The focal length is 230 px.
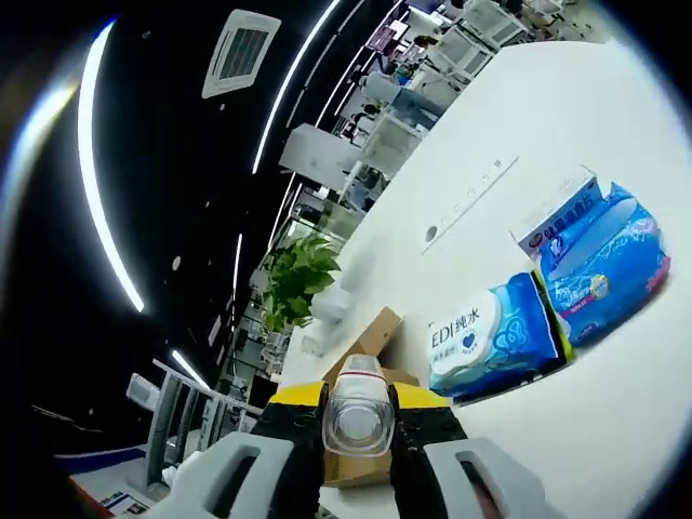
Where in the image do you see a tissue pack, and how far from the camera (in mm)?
(492, 338), 174 mm

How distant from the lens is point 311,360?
0.955m

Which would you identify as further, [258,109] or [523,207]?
[258,109]

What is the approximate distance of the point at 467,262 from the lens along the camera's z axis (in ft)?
1.108

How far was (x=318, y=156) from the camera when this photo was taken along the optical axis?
4.743 m

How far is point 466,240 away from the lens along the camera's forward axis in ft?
1.182

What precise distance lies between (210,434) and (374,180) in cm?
502.5

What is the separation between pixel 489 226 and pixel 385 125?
1.538m

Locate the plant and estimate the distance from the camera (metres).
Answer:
(297,283), 0.715 metres

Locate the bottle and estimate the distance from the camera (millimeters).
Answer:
[358,409], 86 millimeters

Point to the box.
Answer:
(362, 348)

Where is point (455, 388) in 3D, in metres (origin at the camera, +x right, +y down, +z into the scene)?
(0.109, 0.124, 0.219)

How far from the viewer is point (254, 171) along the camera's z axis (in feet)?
12.325

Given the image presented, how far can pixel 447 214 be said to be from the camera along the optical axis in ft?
1.465

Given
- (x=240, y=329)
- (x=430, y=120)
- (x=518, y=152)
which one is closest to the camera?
(x=518, y=152)

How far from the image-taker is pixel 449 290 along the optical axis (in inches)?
13.99

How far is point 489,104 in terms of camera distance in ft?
1.337

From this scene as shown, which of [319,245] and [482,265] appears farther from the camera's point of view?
[319,245]

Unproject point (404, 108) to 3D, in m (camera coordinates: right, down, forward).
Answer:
(0.536, -1.955, 2.060)

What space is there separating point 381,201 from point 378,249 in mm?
355

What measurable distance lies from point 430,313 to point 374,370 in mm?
283
